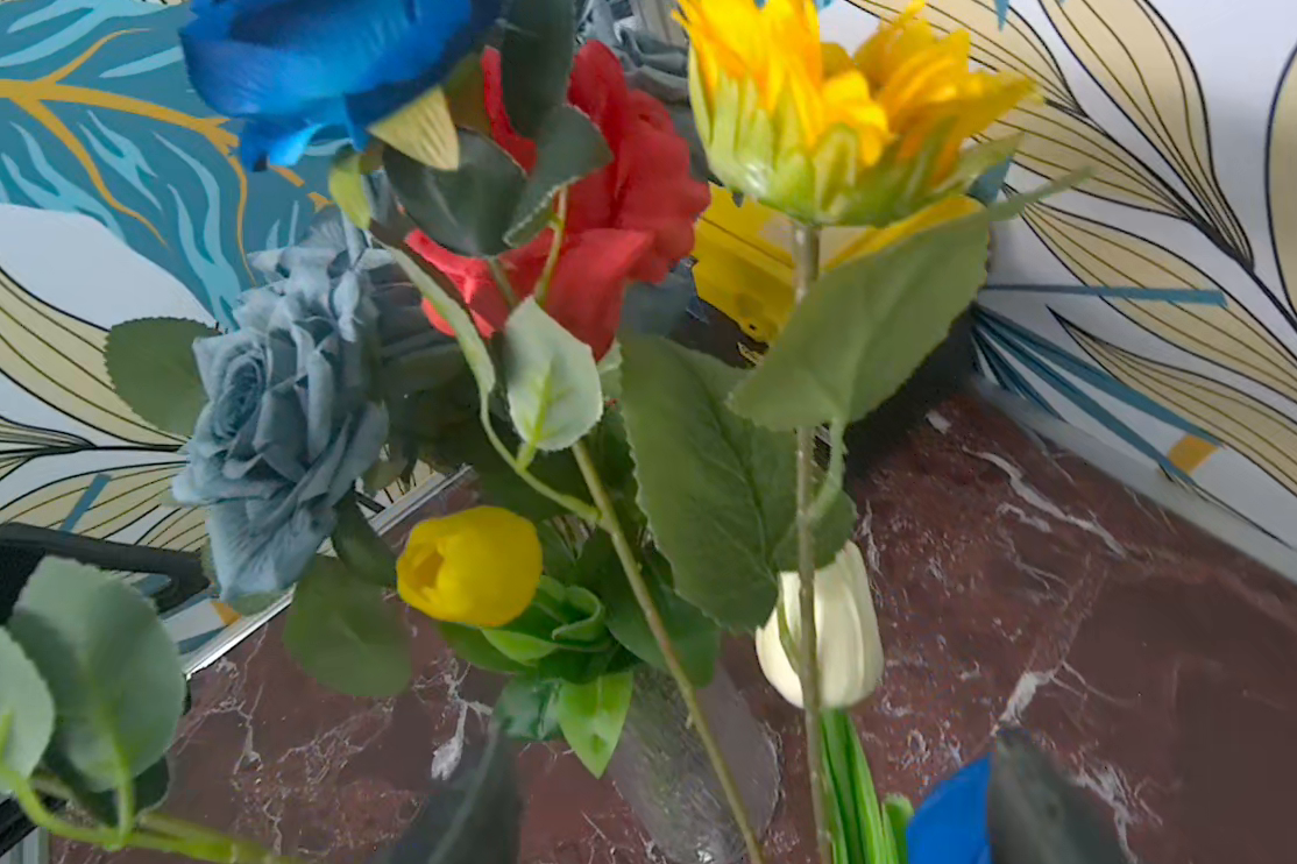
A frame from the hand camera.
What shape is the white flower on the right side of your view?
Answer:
It is an upright oval, like a closed tulip bud.
Wider than 9 cm? I mean the yellow tulip bud at pixel (468, 565).
Answer:
No.
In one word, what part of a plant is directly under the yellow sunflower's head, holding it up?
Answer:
Stem
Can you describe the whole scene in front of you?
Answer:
I see a group of artificial-looking flowers in blue, red, yellow, white and greyish blue, with many green leaves. They stand over a dark reddish-brown surface with white marble-like veins. Behind them, the walls have a bold leaf pattern in cream, teal and gold.
nearer the camera? the yellow tulip bud at pixel (468, 565) or the tall yellow sunflower at pixel (829, 94)
Answer:
tall yellow sunflower
